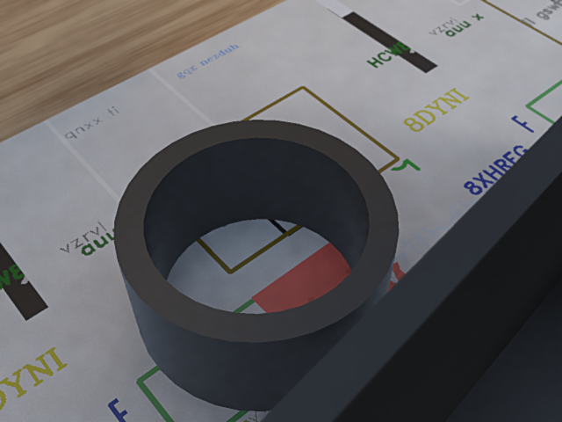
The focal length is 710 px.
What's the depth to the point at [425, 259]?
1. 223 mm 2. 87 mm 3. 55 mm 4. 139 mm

4. 139 mm

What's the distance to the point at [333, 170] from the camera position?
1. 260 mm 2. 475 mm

1. 260 mm

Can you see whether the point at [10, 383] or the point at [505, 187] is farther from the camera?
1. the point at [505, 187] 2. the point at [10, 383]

2. the point at [10, 383]

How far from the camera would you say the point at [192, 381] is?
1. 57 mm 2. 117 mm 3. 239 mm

3. 239 mm

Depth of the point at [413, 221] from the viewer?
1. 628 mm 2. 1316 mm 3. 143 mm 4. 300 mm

4. 300 mm

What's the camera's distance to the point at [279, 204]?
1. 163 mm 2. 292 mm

2. 292 mm

